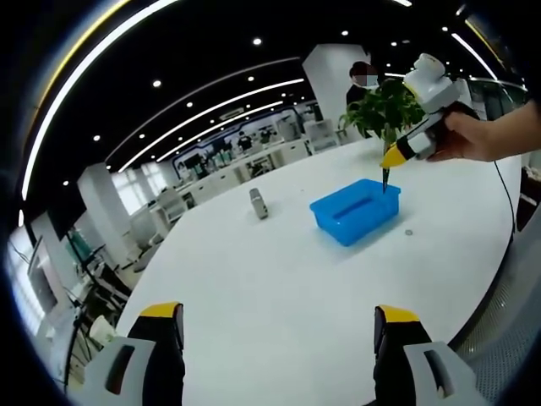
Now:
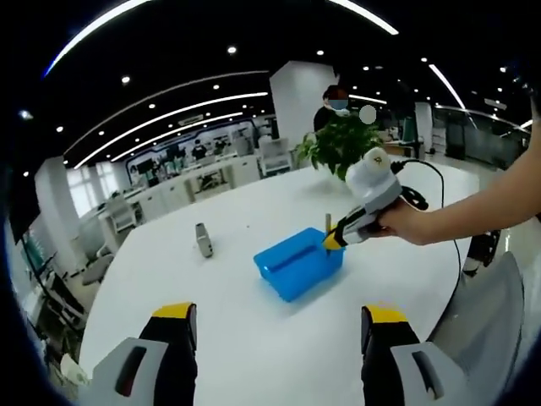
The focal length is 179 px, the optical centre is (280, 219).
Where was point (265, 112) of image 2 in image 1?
[306, 98]
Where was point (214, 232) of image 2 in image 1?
[268, 199]
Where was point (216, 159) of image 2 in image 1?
[264, 147]
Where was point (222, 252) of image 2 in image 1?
[278, 213]
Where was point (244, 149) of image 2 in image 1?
[290, 134]
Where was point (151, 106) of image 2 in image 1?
[189, 104]
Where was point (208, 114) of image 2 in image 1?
[248, 106]
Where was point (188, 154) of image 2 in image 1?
[235, 146]
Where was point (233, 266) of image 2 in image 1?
[289, 222]
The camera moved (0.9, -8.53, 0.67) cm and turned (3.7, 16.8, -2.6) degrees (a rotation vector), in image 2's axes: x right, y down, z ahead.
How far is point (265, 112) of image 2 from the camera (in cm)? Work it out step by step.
Match in image 1: (306, 98)
Lens distortion: too large to triangulate
Depth ≈ 442.8 cm
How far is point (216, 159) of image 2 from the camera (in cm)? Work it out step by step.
Match in image 1: (264, 147)
Lens distortion: too large to triangulate
Depth ≈ 409.0 cm
